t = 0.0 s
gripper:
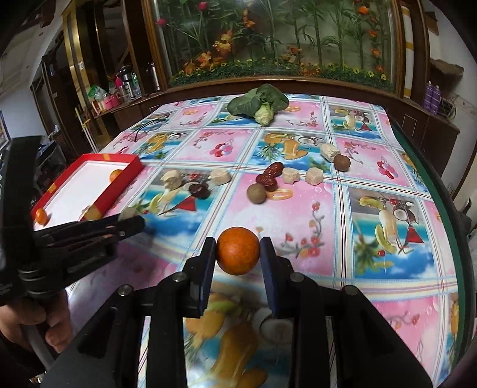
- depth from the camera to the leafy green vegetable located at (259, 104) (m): 0.346
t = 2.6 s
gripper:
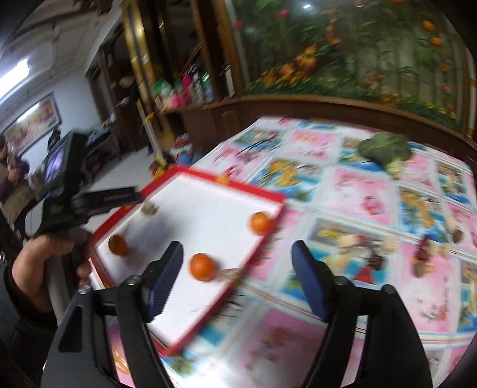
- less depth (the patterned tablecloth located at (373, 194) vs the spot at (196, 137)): patterned tablecloth located at (373, 194)
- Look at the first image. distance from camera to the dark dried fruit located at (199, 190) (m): 0.220
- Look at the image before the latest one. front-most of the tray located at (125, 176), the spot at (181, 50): tray located at (125, 176)
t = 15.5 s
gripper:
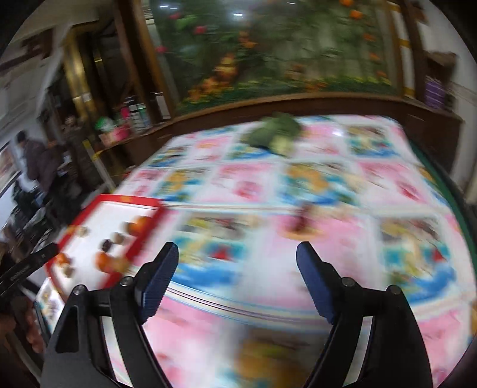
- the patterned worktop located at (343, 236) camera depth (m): 0.190
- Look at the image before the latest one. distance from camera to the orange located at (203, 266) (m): 0.190
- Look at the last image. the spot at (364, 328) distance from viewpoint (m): 0.103
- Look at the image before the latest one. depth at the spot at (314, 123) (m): 0.482
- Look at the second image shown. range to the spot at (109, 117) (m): 3.344
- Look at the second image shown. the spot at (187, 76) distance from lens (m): 1.535
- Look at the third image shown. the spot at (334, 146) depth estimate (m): 0.356
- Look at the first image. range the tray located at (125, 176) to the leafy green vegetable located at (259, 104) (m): 0.293
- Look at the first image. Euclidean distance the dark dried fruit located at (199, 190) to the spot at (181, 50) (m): 1.439
